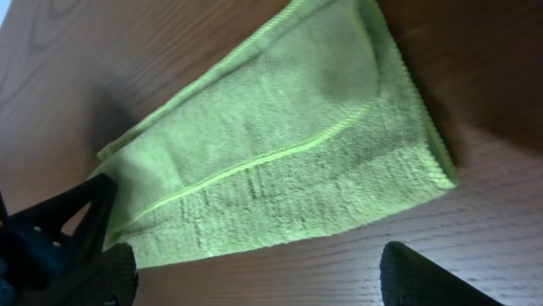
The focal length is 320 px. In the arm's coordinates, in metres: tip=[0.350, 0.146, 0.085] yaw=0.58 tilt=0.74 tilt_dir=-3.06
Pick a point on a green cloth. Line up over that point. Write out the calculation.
Green cloth: at (290, 150)
Going straight down, the gripper lands at: (359, 209)
Offset right in the picture ≈ -0.041 m
Offset up in the picture ≈ 0.027 m
Picture right, in the arm's axes = (cos(yaw), sin(yaw)) = (cos(0.58), sin(0.58)) = (0.836, 0.548)
Picture up, in the arm's axes = (-sin(yaw), cos(yaw)) = (-0.548, 0.836)
Move = offset right · picture right + offset up · picture up = -0.041 · (0.836, 0.548) + 0.027 · (-0.548, 0.836) = (-0.049, 0.000) m
Goal = tip + move = (0.350, 0.146) + (-0.049, 0.000) = (0.301, 0.146) m
Length of the move = √((-0.049)² + 0.000²) = 0.049 m
Lined up already (within 0.02 m)? 0.049 ≥ 0.02, so no
